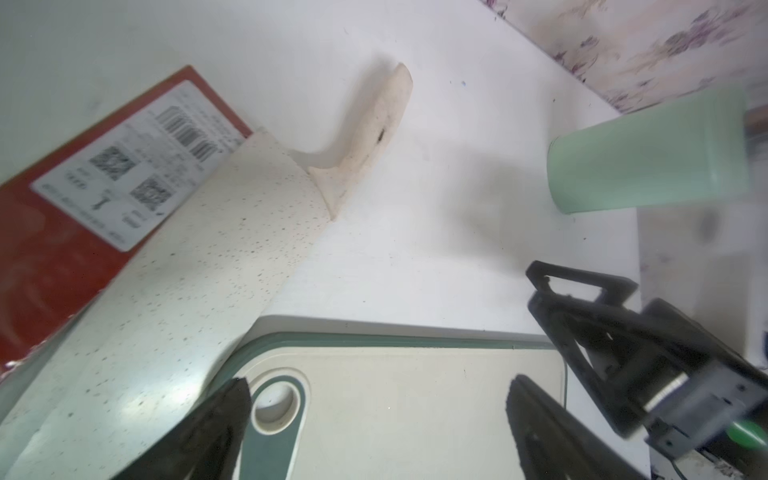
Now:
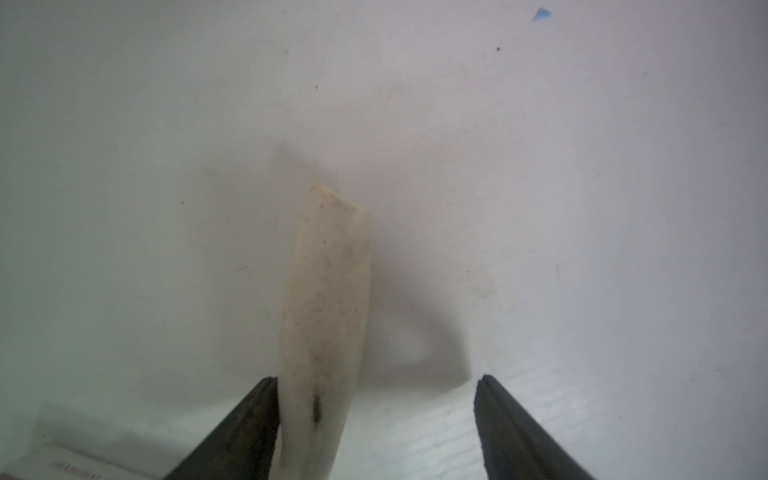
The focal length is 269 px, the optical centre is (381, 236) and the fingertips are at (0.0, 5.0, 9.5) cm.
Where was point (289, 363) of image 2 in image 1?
[375, 113]
